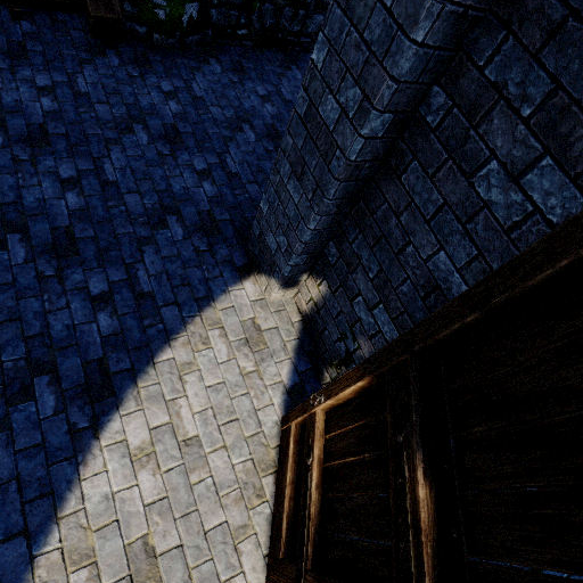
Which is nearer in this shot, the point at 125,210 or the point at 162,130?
the point at 125,210

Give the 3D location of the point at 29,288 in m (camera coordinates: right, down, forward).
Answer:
(-2.41, -0.02, 3.43)

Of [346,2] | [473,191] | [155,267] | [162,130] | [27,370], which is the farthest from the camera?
[162,130]

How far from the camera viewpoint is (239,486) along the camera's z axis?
3.15 metres

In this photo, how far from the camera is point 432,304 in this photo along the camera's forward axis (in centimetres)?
246

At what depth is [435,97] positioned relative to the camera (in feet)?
6.96

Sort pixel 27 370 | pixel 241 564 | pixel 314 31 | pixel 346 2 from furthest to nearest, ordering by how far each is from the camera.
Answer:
1. pixel 314 31
2. pixel 27 370
3. pixel 241 564
4. pixel 346 2

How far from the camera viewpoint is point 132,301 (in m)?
3.67

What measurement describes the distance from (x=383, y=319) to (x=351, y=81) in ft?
5.57

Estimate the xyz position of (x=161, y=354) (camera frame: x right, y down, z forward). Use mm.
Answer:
(-1238, 610, 3499)

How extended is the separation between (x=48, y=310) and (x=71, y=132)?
7.67 ft

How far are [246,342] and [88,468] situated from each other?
1.72 meters

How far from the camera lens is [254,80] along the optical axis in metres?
6.13

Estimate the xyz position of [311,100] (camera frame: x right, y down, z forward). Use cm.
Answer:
(15, -137, 266)

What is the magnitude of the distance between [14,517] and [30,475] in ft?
0.90

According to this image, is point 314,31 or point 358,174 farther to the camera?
point 314,31

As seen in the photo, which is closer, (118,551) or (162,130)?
(118,551)

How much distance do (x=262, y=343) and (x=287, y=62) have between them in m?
5.48

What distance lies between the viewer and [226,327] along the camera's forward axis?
3.84 m

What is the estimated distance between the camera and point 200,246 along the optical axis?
4.23 m

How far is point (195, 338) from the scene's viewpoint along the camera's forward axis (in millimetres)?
3680

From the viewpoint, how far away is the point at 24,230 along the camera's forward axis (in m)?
3.69

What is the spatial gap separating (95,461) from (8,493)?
0.56m
